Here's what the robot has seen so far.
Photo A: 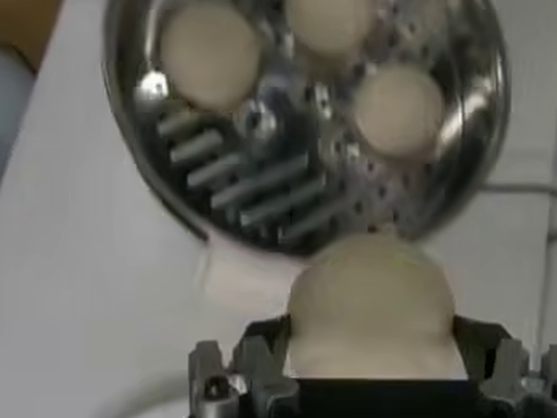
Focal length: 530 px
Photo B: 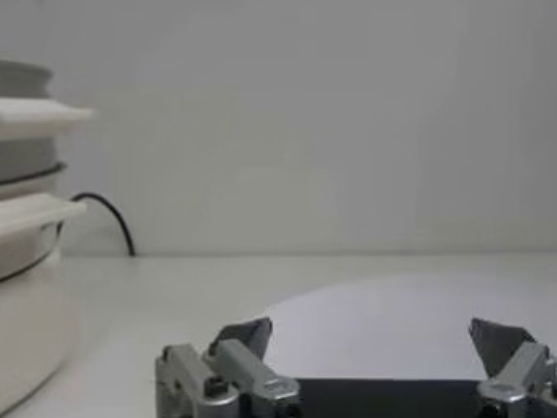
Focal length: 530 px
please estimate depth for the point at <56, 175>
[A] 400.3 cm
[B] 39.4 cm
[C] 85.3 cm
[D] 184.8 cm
[B] 39.4 cm
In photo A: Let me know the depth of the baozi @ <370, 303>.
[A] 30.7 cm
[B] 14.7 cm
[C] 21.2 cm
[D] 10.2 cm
[C] 21.2 cm
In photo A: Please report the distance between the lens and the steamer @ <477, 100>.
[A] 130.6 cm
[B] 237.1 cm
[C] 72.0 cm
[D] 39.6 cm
[D] 39.6 cm
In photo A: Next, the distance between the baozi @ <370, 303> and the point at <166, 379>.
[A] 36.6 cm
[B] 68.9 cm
[A] 36.6 cm
